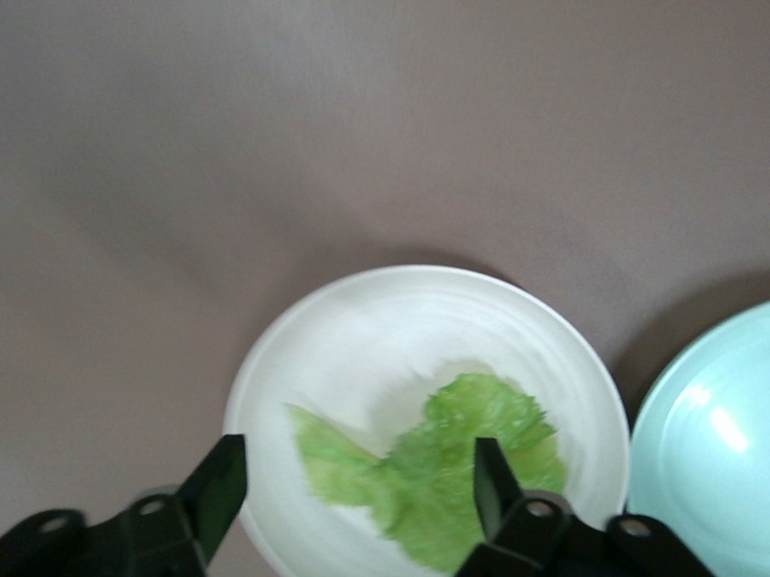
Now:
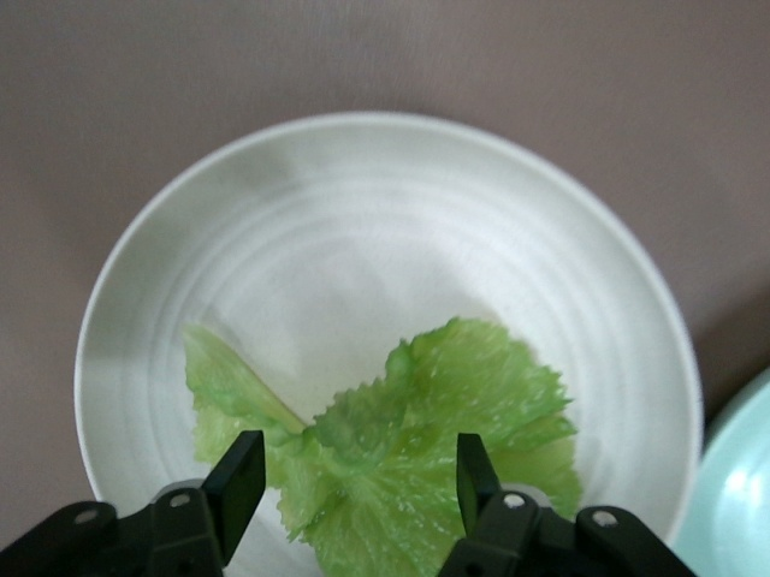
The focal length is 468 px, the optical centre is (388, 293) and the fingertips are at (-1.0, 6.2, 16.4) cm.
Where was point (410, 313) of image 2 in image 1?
[432, 374]
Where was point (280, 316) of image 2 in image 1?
[349, 391]
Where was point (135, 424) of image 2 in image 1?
[260, 479]
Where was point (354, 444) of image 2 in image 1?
[413, 465]
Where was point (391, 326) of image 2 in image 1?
[421, 384]
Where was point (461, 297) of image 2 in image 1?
[462, 358]
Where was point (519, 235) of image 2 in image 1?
[491, 313]
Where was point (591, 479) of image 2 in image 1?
[572, 460]
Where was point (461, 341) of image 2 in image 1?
[467, 388]
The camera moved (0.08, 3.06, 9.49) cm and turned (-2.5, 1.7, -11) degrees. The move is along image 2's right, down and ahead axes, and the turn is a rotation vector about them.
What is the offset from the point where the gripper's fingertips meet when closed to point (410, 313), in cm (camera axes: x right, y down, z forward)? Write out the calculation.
Same point in image 1: (432, 374)
Lens distortion: small
With the camera's turn undone = (432, 374) rotated by (2.5, -1.7, 11) degrees = (404, 359)
Parallax in y = 359 - 313 = 46 px
Pixels from centre = 359 - 293 = 66 px
Depth = (focal length · move down - pixels from centre · move ahead) / parallax = (468 · 3.06 - 66 · 9.49) / 46 = (1432.08 - 626.34) / 46 = 805.74 / 46 = 17.5 cm
Right of the camera = (x - centre x) · depth / focal length = (410 - 388) · 17.5 / 468 = 0.8 cm
Down from the camera = (y - centre y) · depth / focal length = (313 - 293) · 17.5 / 468 = 0.7 cm
From the fingertips = (right, down, depth) - fingertips = (0.8, 0.7, 17.5) - (-1.0, 6.2, 16.4) = (1.8, -5.5, 1.1) cm
If I closed now, would that point be between the fingertips? no
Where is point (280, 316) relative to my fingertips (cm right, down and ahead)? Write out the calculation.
Same point in image 1: (349, 391)
Lens distortion: small
With the camera's turn undone = (349, 391) rotated by (2.5, -1.7, 11) degrees = (319, 360)
Parallax in y = 360 - 316 = 44 px
Pixels from centre = 360 - 293 = 67 px
Depth = (focal length · move down - pixels from centre · move ahead) / parallax = (468 · 3.06 - 67 · 9.49) / 44 = (1432.08 - 635.83) / 44 = 796.25 / 44 = 18.1 cm
Right of the camera = (x - centre x) · depth / focal length = (280 - 388) · 18.1 / 468 = -4.2 cm
Down from the camera = (y - centre y) · depth / focal length = (316 - 293) · 18.1 / 468 = 0.9 cm
From the fingertips = (right, down, depth) - fingertips = (-4.2, 0.9, 18.1) - (-1.0, 6.2, 16.4) = (-3.2, -5.3, 1.7) cm
If I closed now, would that point be between the fingertips? no
